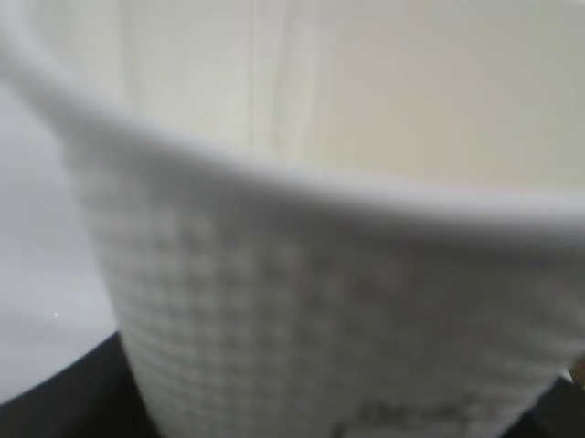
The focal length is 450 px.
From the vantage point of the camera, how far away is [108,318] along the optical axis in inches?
8.98

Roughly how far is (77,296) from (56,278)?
0.057 ft

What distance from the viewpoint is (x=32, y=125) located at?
366 millimetres

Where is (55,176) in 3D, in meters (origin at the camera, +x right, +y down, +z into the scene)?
(-0.166, -0.019, 0.317)

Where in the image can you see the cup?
[347, 302]

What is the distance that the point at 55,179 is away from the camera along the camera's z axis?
0.314 metres

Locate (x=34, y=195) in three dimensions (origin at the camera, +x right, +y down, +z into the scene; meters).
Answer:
(-0.167, -0.005, 0.293)

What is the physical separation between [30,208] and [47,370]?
122 mm

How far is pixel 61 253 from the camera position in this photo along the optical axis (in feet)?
0.834

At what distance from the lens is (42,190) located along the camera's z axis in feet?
0.986

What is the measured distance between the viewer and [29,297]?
0.225 m

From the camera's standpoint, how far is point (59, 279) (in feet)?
0.783

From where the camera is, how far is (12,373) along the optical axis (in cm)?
19.2
